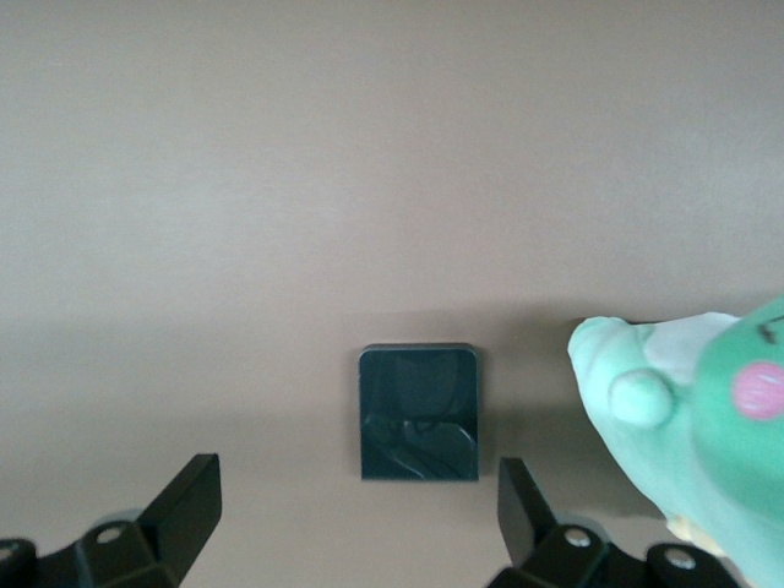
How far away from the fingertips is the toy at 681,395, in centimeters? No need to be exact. About 12 cm straight-line.
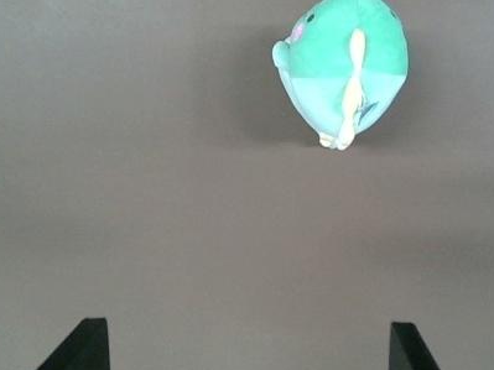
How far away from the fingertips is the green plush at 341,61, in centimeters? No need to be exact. About 26 cm straight-line.
